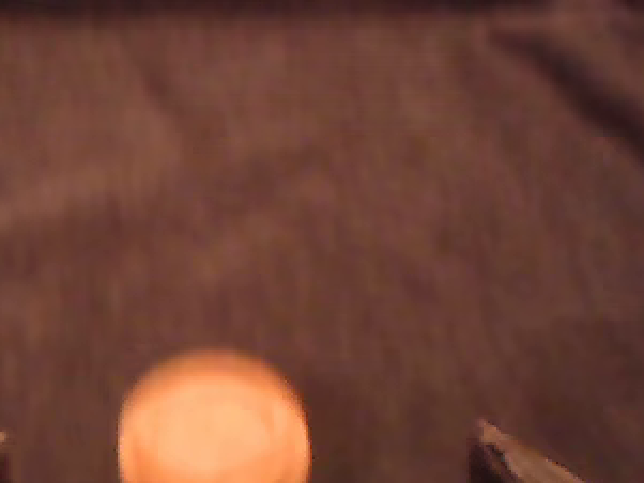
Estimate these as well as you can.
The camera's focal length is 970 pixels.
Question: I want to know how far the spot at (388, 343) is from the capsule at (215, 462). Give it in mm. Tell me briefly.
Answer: Roughly 68 mm in a straight line.

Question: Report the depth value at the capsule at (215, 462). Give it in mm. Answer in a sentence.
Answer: I'd estimate 149 mm.

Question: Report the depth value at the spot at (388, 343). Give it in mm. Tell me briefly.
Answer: Looks like 209 mm.

